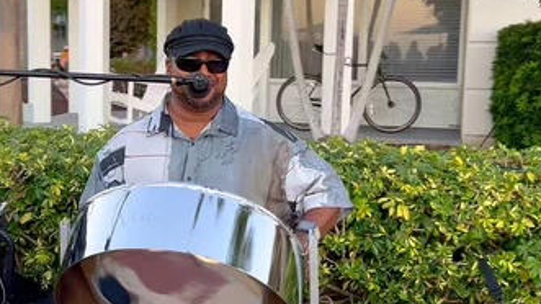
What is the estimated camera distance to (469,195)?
272 cm

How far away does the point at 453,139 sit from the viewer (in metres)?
8.98

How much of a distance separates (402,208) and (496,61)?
590 cm

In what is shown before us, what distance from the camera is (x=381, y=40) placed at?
17.2 feet

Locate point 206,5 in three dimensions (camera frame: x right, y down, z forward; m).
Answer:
(-0.81, -1.86, 9.75)

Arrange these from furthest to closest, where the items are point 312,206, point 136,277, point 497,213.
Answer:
point 497,213 > point 312,206 > point 136,277

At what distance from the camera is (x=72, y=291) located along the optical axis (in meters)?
1.81

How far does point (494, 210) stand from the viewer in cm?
270

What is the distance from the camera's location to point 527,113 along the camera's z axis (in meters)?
7.58

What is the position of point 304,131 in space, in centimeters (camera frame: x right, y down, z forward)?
(39, -24, 896)

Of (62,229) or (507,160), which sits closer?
(62,229)

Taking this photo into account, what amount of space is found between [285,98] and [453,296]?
6.68 meters

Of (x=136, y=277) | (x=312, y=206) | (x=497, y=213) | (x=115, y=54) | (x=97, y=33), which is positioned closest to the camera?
(x=136, y=277)

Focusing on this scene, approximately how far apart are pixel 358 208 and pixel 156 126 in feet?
3.09

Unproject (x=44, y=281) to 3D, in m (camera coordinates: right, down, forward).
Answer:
(-0.85, 0.49, 2.86)

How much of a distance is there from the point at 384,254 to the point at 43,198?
126cm

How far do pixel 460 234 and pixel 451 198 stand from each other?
12 cm

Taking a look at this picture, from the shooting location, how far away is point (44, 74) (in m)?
1.69

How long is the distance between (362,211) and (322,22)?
6899 millimetres

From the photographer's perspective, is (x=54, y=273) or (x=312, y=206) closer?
(x=312, y=206)

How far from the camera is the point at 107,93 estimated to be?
784 cm

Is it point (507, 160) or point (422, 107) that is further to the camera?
point (422, 107)

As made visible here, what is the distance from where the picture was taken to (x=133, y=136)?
2.05 metres
